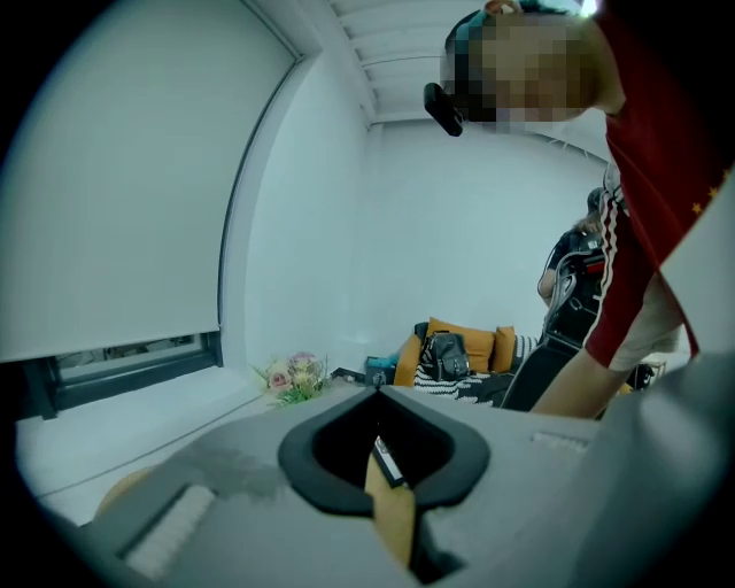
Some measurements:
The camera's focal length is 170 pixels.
Which is the closer of the two, point (440, 327) or point (263, 292)? Point (263, 292).
Please report the distance between the lens and point (513, 312). 119.4 cm.
Is point (500, 245) more in the foreground than point (515, 368)? True or false? False.
distance camera point (425, 353) 108.1 cm.
Calculate the distance from point (425, 353) to point (515, 368). 76.4 cm.
